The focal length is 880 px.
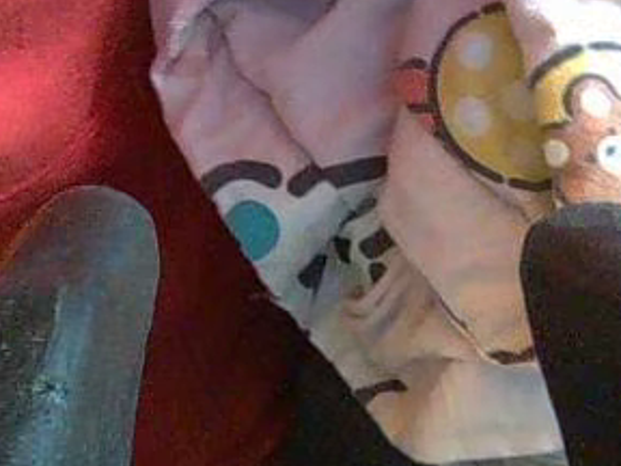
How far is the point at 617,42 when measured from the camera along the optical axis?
293 millimetres

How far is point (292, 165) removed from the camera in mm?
366

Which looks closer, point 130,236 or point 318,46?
point 130,236

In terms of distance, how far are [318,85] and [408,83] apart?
0.045 m

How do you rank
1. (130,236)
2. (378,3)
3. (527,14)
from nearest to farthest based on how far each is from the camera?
(130,236), (527,14), (378,3)

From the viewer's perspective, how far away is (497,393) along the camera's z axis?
347 millimetres

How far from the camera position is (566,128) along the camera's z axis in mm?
285

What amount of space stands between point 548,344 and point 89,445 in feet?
0.181

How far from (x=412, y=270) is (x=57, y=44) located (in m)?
0.168

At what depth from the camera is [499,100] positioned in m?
0.309

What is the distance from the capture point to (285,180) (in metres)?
0.365

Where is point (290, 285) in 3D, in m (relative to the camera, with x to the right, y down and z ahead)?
(-0.010, 0.024, 0.397)

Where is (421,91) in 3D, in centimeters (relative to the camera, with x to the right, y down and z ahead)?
(4.1, -5.4, 32.9)

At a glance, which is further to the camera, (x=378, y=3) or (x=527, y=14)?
(x=378, y=3)

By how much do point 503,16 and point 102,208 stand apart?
0.244 metres

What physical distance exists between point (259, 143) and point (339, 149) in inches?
1.35

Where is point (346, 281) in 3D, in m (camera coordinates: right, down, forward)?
(0.015, 0.022, 0.404)

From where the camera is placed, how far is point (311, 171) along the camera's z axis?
365 mm

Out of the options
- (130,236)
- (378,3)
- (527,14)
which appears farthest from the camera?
(378,3)

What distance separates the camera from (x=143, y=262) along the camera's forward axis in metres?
0.094

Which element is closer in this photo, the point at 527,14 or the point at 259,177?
the point at 527,14

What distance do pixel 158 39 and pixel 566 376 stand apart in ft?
1.045

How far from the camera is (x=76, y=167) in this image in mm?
383
